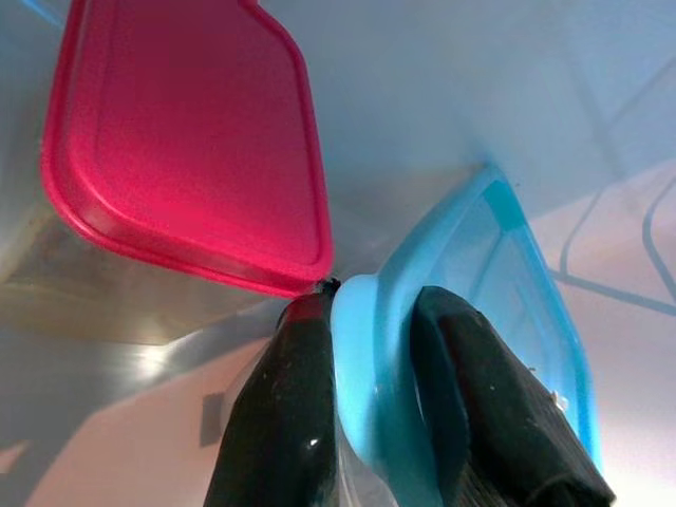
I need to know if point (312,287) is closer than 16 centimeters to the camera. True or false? True.
